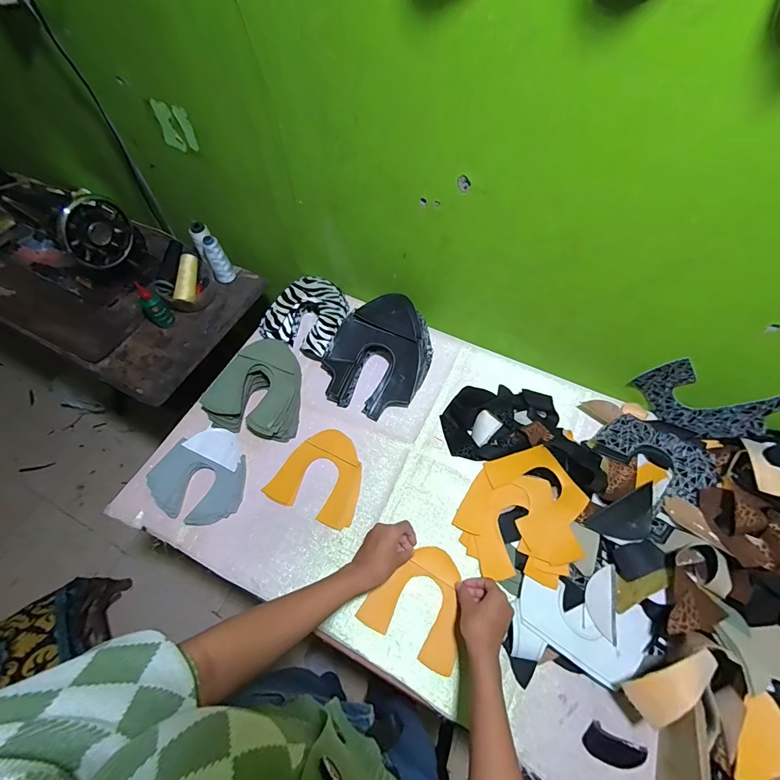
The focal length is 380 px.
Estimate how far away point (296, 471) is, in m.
0.680
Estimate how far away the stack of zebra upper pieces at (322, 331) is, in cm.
81.3
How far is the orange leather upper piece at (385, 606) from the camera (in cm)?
59.2
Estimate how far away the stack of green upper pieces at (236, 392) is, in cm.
73.1
